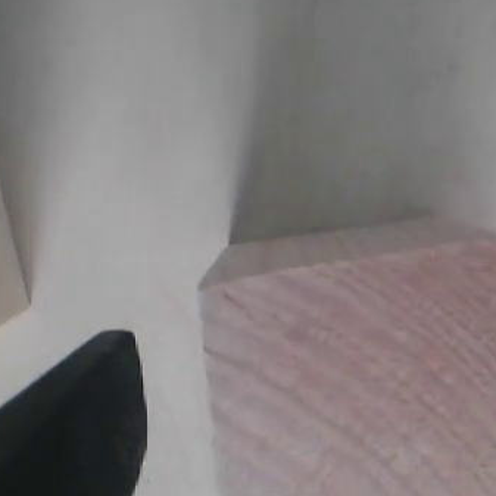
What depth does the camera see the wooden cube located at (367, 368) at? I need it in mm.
108 mm
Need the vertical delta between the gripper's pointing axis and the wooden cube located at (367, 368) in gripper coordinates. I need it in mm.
9 mm up
